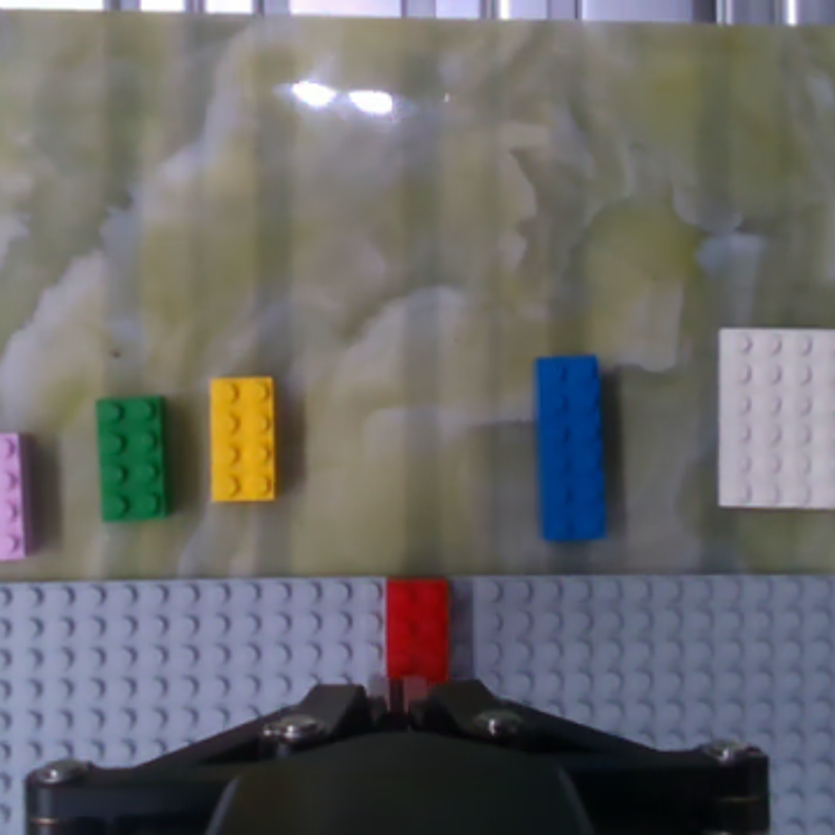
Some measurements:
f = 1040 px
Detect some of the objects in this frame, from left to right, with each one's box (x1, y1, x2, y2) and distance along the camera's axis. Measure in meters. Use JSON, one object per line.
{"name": "green lego brick", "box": [95, 397, 172, 522], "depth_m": 0.269}
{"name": "yellow lego brick", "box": [211, 378, 276, 501], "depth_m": 0.270}
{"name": "blue lego brick", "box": [536, 355, 608, 543], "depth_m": 0.273}

